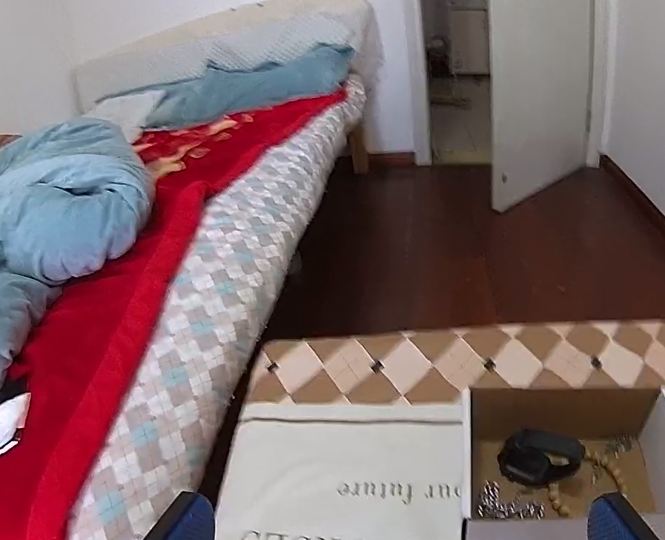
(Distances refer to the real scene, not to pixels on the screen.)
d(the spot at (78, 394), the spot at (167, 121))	64 inches
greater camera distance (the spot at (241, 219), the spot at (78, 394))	The spot at (241, 219)
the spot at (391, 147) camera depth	87 inches
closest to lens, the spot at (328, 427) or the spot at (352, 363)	The spot at (328, 427)
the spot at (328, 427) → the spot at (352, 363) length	4 inches
